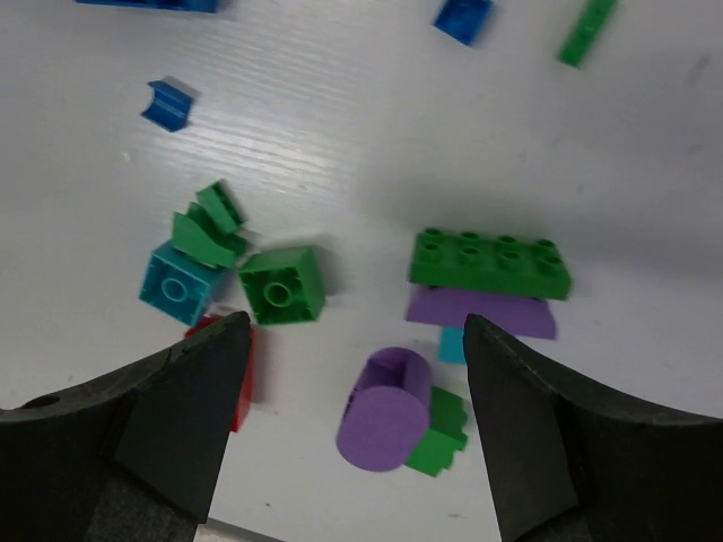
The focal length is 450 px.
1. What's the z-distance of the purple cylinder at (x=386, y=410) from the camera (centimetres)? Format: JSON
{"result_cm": 21.7}
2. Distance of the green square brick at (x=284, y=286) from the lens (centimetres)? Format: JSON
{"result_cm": 20.6}
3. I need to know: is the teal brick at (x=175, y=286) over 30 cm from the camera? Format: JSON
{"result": false}
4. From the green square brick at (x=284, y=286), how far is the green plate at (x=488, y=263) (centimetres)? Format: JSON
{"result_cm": 9.2}
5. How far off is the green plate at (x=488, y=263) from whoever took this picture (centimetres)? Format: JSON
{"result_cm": 18.1}
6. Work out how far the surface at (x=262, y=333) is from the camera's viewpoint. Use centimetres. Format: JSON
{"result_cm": 24.9}
